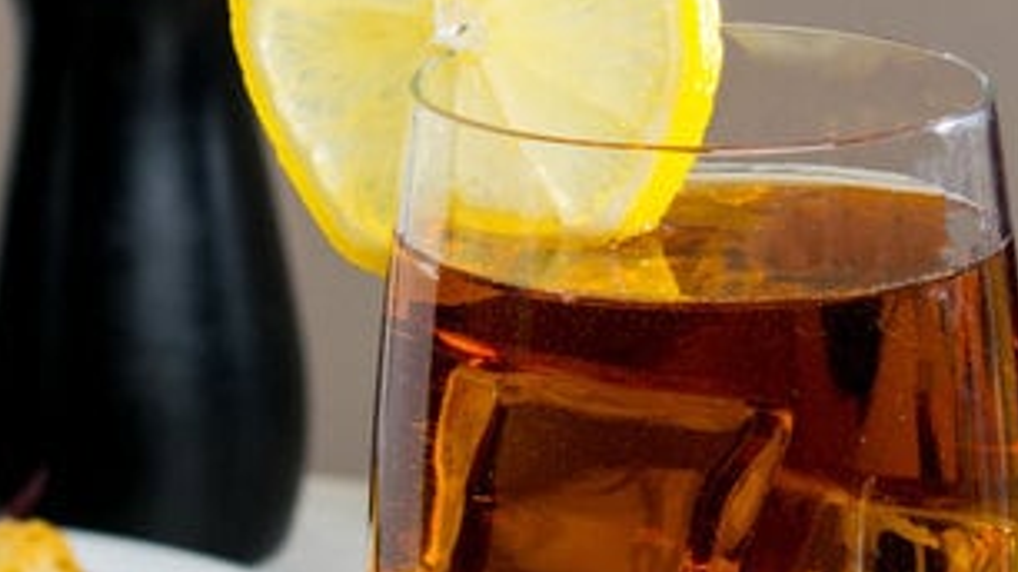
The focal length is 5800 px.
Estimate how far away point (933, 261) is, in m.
0.629
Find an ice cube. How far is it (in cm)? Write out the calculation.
Pixel: (593, 497)
Edge pixels: (437, 493), (760, 497)
Apparent size = √((760 − 437)² + (497 − 493)²) = 323 px
Actual size ≈ 3.5 cm
Depth = focal length × actual size ÷ apparent size = 5800 × 3.5 ÷ 323 = 62.8 cm
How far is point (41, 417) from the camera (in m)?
1.020
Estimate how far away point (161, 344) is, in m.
1.015
